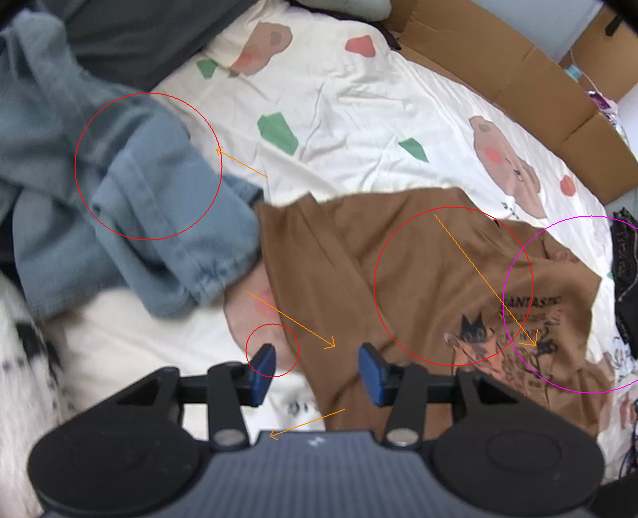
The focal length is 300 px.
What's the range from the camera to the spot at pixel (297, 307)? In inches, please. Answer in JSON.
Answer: {"value_in": 11.5}
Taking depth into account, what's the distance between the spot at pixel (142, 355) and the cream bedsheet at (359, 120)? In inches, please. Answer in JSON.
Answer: {"value_in": 17.0}
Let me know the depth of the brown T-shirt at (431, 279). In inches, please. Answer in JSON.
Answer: {"value_in": 13.6}
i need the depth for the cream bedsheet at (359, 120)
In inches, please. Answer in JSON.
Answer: {"value_in": 16.3}
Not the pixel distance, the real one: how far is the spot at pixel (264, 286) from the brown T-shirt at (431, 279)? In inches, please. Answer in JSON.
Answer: {"value_in": 7.8}
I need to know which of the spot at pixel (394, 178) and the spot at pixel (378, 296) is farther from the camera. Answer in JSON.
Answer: {"value": "spot at pixel (394, 178)"}
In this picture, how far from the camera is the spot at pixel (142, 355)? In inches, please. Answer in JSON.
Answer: {"value_in": 10.0}
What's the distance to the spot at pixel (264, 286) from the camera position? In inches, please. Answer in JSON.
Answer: {"value_in": 12.1}
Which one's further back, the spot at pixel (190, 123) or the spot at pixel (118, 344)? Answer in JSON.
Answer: {"value": "spot at pixel (190, 123)"}
